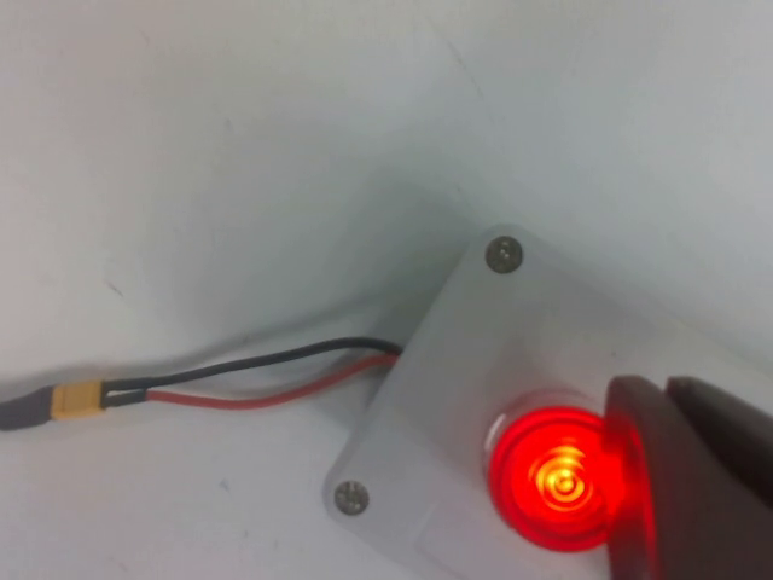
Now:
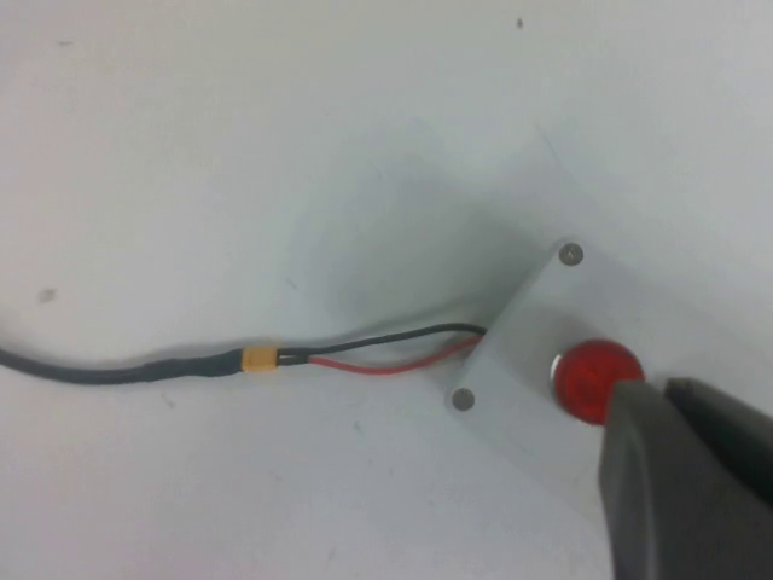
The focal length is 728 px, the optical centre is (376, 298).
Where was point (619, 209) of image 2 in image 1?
[571, 159]
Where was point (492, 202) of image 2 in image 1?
[393, 156]
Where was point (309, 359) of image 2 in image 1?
[149, 394]
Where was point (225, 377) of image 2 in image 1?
[30, 428]
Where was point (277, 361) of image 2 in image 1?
[102, 402]
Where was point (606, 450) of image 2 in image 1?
on the gripper
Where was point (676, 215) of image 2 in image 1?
[652, 164]
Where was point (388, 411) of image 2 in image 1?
[266, 458]
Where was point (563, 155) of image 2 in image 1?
[490, 82]
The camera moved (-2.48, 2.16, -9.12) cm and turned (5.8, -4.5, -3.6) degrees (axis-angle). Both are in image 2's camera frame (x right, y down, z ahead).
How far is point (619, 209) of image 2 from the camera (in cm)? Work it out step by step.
Same point in image 1: (571, 159)
Lens distortion: small
Corrected for the turn = (571, 159) rotated by (-5.8, 4.5, 3.6) degrees = (637, 246)
Disparity in y = 246 - 209 = 37 px
Pixels from centre = 246 - 298 = -52 px
Depth = (focal length × move down - pixels from centre × move ahead) / disparity = (728 × 2.16 - (-52) × (-9.12)) / 37 = (1572.48 - 474.24) / 37 = 1098.24 / 37 = 29.7 cm
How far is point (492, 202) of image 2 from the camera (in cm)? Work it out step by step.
Same point in image 1: (393, 156)
Lens distortion: small
Corrected for the turn = (393, 156) rotated by (-5.8, 4.5, 3.6) degrees = (456, 234)
Disparity in x = 456 - 492 = -36 px
Pixels from centre = 456 - 376 = 80 px
Depth = (focal length × move right - pixels from centre × move ahead) / disparity = (728 × (-2.48) - 80 × (-9.12)) / (-36) = (-1805.44 - (-729.6)) / (-36) = -1075.84 / (-36) = 29.9 cm
